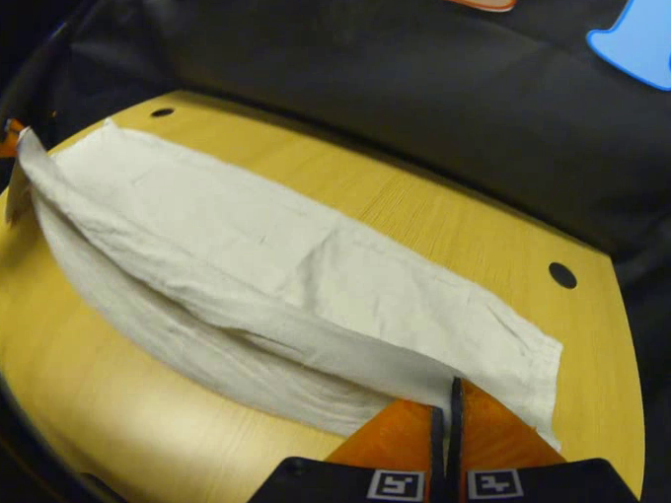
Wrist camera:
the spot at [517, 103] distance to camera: 12.9 inches
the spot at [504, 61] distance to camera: 11.6 inches
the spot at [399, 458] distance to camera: 3.2 inches
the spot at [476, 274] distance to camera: 14.0 inches
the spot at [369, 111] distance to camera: 16.8 inches
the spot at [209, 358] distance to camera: 8.5 inches
